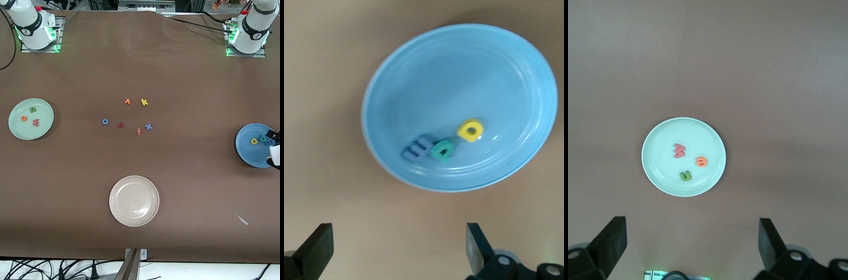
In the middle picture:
Give your best guess for how wide the blue plate at pixel (x=518, y=64) is. Use cm. Just the number. 19.1
